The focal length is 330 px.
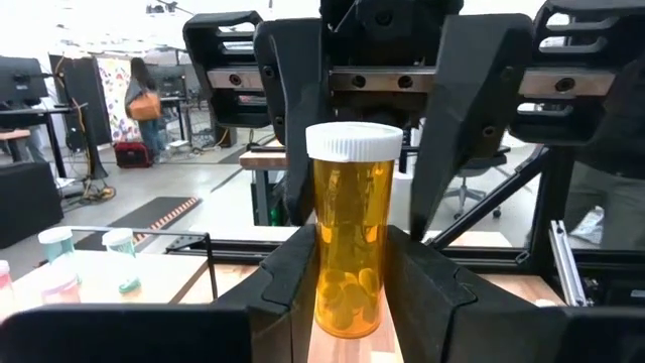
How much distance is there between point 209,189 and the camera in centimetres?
357.1

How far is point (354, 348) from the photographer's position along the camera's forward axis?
0.446 meters

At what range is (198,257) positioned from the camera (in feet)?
1.331

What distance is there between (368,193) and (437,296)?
0.032 m

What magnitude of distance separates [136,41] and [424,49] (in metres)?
5.661

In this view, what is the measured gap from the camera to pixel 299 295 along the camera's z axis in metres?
0.064

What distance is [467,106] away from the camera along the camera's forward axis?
108 mm

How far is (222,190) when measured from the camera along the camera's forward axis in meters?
3.528

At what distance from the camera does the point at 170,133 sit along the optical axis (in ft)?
16.706

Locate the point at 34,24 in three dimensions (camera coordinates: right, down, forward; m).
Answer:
(-3.569, -1.962, 3.987)

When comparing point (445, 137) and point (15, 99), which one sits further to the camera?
point (15, 99)

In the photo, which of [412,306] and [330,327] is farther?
[330,327]

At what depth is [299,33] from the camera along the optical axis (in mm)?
132

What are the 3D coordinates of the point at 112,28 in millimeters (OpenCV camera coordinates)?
(-2955, -2163, 4496)

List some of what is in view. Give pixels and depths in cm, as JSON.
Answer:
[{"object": "orange bottle", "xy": [349, 237], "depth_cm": 9.1}]

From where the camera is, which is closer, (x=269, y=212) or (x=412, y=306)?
(x=412, y=306)

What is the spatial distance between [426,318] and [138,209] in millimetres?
3493

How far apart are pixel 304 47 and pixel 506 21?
0.245ft
